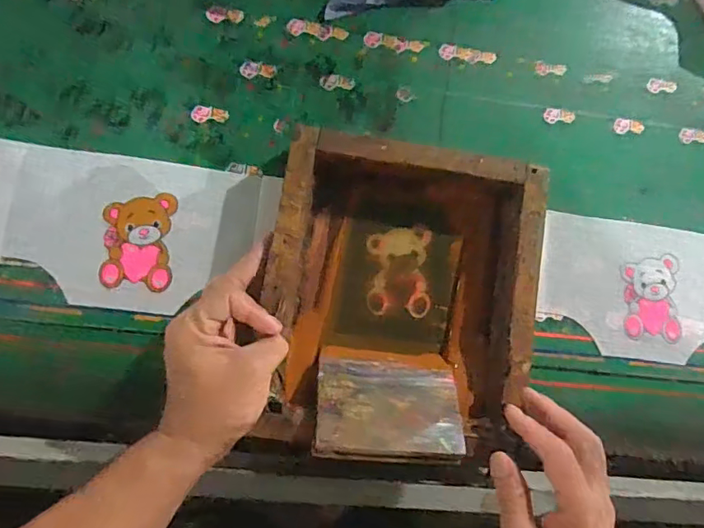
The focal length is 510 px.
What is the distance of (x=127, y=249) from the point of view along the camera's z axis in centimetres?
47.8

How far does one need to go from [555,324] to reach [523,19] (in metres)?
0.322

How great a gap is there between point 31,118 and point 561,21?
535mm

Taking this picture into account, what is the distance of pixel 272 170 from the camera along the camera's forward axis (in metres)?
0.494

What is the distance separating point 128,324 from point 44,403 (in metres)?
0.098

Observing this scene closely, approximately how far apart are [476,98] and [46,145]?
411 mm

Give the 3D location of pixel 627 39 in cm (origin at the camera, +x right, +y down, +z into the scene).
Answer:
(30.6, -24.8, 53.4)

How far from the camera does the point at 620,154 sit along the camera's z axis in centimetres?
51.4

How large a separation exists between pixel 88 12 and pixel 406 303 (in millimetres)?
412

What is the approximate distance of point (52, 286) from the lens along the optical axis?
47.1 centimetres

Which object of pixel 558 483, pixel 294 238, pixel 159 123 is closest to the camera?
pixel 558 483

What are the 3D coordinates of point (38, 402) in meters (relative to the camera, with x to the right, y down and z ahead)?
(-0.274, 0.121, 0.476)

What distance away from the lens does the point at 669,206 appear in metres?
0.511

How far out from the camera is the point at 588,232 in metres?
0.497

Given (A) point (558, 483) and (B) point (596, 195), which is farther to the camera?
(B) point (596, 195)

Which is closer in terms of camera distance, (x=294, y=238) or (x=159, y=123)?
(x=294, y=238)

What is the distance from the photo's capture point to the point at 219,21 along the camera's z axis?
1.656ft

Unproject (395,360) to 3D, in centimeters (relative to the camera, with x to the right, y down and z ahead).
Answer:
(4.1, 8.7, 46.2)

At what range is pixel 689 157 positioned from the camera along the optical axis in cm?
51.7

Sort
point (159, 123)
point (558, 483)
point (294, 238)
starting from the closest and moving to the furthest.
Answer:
point (558, 483), point (294, 238), point (159, 123)

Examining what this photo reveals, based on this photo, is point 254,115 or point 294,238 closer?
point 294,238

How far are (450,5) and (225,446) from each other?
0.464 metres

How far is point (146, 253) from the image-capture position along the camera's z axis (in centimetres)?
47.9
